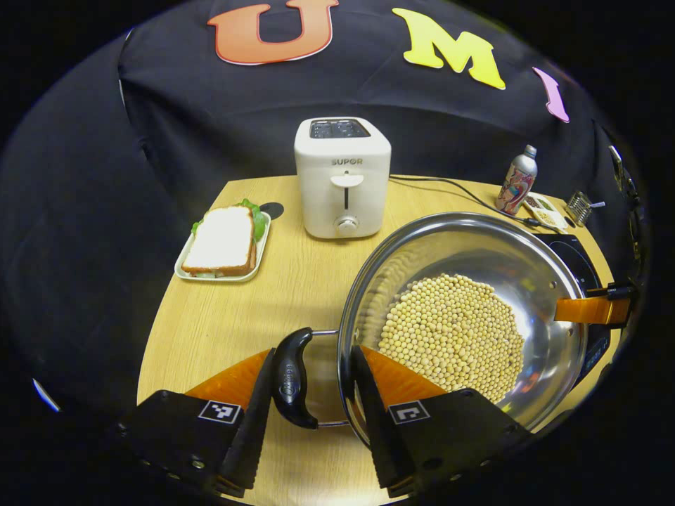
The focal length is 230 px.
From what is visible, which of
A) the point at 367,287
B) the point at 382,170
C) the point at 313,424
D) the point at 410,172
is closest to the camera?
the point at 313,424

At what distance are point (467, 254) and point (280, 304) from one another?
0.22 m

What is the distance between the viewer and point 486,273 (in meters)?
0.21

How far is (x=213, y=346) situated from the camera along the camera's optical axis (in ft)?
0.67

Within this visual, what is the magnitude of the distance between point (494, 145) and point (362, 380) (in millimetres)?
745

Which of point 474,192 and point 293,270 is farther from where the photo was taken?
point 474,192

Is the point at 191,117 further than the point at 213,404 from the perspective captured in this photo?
Yes

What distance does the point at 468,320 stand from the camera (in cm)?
18.5

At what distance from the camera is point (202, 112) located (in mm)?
344

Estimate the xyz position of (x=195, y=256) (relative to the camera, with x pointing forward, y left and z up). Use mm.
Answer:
(253, 185, -5)

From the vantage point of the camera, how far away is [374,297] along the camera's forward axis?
17.7 cm

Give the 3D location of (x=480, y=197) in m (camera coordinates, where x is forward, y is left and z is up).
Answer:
(0.427, -0.330, 0.144)

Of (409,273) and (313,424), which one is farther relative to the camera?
(409,273)

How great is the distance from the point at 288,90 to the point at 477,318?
0.55m

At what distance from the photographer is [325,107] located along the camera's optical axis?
399 mm

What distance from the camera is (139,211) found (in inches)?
14.21

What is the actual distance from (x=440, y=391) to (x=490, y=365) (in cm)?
13.2

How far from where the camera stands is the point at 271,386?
9.7 cm

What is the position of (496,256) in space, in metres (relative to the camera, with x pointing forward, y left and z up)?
(0.202, -0.174, -0.003)

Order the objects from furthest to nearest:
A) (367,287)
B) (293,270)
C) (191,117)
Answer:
(191,117) > (293,270) > (367,287)

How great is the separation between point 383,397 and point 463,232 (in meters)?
0.18

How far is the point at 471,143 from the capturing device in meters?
0.48

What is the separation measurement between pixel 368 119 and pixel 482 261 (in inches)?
16.96
